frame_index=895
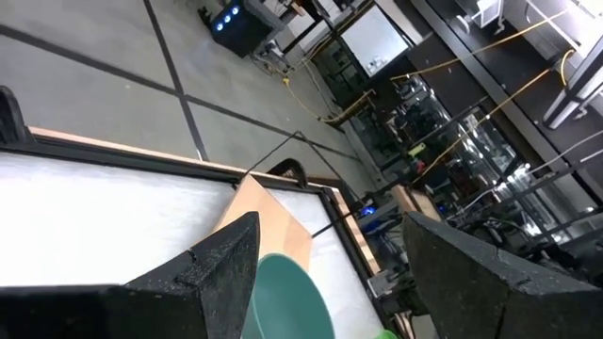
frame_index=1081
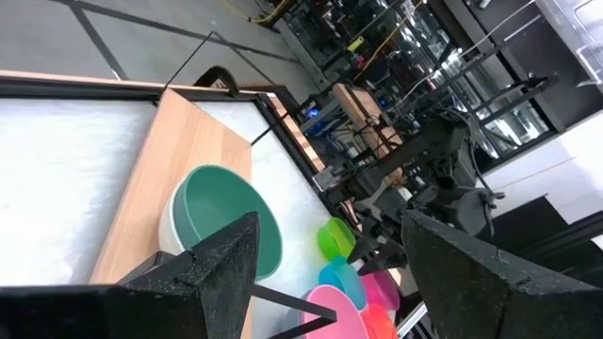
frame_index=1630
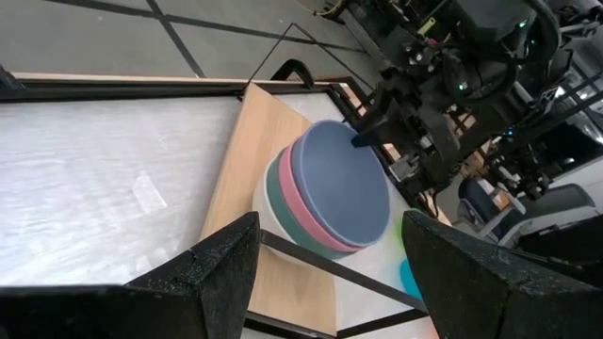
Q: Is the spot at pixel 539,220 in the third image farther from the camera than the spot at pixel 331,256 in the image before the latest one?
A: Yep
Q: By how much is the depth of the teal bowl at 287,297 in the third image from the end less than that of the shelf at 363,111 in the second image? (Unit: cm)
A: 182 centimeters
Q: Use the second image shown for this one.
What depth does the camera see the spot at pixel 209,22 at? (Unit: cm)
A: ~296 centimeters
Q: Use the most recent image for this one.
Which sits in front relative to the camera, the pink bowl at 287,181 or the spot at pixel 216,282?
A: The spot at pixel 216,282
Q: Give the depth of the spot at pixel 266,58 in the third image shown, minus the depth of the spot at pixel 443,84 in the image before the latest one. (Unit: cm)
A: -115 centimeters
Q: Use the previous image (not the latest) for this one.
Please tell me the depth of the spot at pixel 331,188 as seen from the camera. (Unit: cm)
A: ~89 centimeters
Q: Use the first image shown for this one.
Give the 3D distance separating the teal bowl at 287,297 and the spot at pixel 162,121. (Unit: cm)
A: ~168 centimeters
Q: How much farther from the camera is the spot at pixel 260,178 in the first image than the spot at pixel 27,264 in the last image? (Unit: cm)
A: 41 centimeters
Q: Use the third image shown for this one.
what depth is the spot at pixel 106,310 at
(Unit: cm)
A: ~4 centimeters
